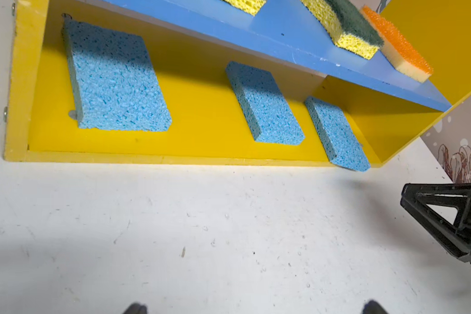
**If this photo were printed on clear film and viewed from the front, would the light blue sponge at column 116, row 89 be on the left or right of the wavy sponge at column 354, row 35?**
Left

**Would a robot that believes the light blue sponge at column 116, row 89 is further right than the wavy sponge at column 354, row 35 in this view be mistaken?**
Yes

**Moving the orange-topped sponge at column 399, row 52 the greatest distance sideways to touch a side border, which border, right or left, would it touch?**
Left

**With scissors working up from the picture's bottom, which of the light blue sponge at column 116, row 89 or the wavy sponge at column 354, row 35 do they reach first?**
The light blue sponge

